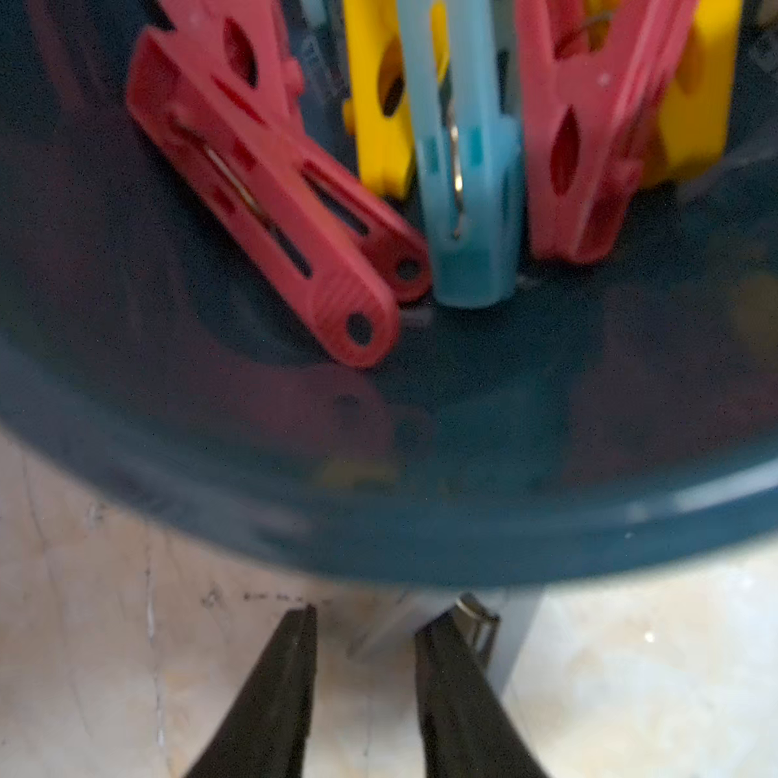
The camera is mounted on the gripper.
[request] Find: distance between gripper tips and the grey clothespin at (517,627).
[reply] It measures 3.4 cm.
